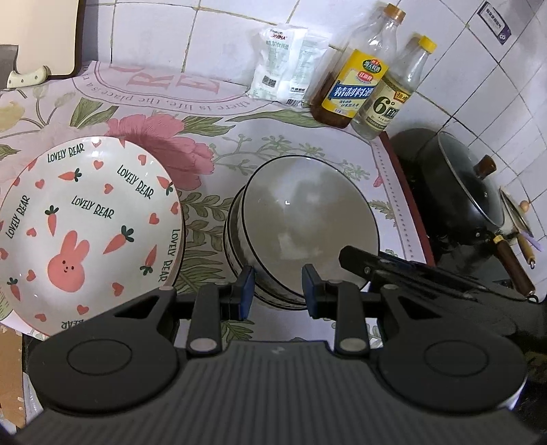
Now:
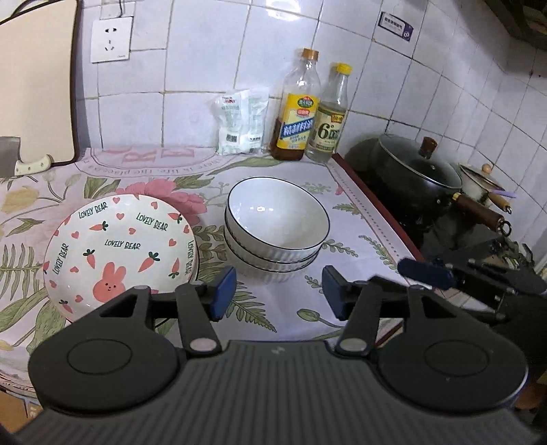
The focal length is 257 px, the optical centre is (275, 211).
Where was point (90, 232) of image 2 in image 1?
[57, 182]
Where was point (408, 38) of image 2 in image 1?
[502, 41]
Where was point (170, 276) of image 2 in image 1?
[141, 269]
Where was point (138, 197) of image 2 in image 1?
[125, 144]
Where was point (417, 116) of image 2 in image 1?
[480, 124]
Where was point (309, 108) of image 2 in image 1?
[374, 74]
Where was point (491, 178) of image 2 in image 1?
[525, 218]
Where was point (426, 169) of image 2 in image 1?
[476, 191]
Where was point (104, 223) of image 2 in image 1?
[77, 171]
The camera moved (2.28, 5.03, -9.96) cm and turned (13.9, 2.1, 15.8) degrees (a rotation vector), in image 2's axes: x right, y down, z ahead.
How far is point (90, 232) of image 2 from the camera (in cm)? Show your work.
Match in image 1: (57, 182)
Lens distortion: too large to triangulate
Estimated depth ≈ 28.0 cm
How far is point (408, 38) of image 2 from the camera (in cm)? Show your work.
Match in image 1: (502, 41)
Lens distortion: too large to triangulate
Estimated depth ≈ 49.7 cm
